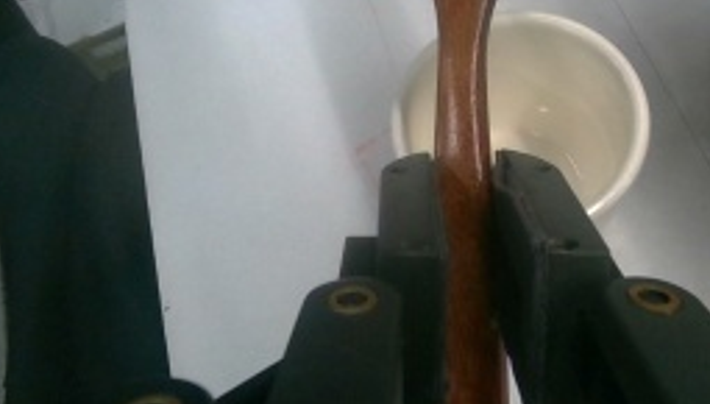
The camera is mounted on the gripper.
Operator: Which is farther from the spot the photo was taken from, the spoon handle at (463, 296) or the cup at (533, 110)?
Robot: the cup
Operator: Please give distance of the spoon handle at (463, 296) from pixel (57, 168). Roughly is fine. Say it as you would aloud.
Robot: thirty-one centimetres
Operator: How far into the scene is pixel (316, 43), counting from the camera? Roughly is fine. Say it as you would aloud.
Robot: twenty-five centimetres
Operator: Tell me the distance between the camera and pixel (535, 299). Roughly is fine. Say it as you would aloud.
Robot: seven centimetres
Operator: What depth would a depth sensor at the camera report for pixel (82, 137)? Roughly is fine. Say it as you would aloud.
Robot: thirty-six centimetres
Operator: Pixel (661, 227) is how far from the camera? Roughly is fine. Say it as you would aloud.
Robot: twenty centimetres
Operator: I'd like the distance from the camera to pixel (299, 344). Roughly is fine. Say it as you would aloud.
Robot: six centimetres
